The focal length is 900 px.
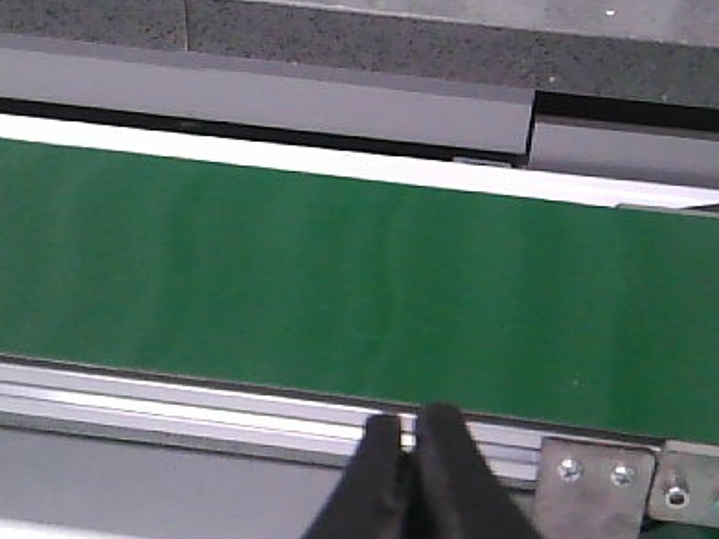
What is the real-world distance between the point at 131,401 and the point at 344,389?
0.229ft

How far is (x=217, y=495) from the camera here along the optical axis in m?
0.343

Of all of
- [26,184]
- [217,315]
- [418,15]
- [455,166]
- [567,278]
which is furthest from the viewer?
[455,166]

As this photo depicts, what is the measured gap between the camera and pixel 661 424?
0.907 ft

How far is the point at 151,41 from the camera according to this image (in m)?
0.570

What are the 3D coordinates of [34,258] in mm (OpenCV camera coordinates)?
(-119, -4, 341)

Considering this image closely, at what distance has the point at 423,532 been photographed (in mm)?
90

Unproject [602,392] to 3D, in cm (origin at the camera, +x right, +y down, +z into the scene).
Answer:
(7.7, 3.9, 28.8)

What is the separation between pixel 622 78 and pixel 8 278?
1.219 feet

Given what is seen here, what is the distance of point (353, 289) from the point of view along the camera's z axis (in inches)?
13.11

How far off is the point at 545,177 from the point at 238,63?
0.212m

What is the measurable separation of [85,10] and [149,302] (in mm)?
314

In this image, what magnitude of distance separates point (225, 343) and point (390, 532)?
8.82 inches

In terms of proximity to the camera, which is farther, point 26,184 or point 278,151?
point 278,151

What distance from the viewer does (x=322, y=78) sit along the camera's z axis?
0.581m

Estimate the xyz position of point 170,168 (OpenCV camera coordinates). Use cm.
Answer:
(-8.4, -4.5, 40.7)

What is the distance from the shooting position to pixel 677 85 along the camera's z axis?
536 mm

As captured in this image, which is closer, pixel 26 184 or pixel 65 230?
pixel 65 230

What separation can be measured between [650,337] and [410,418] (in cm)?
9.8

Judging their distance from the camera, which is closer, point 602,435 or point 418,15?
point 602,435

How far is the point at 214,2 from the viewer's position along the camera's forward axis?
0.551 m

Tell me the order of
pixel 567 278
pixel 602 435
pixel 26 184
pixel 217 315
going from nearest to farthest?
pixel 602 435, pixel 217 315, pixel 567 278, pixel 26 184

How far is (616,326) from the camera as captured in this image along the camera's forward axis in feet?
1.048
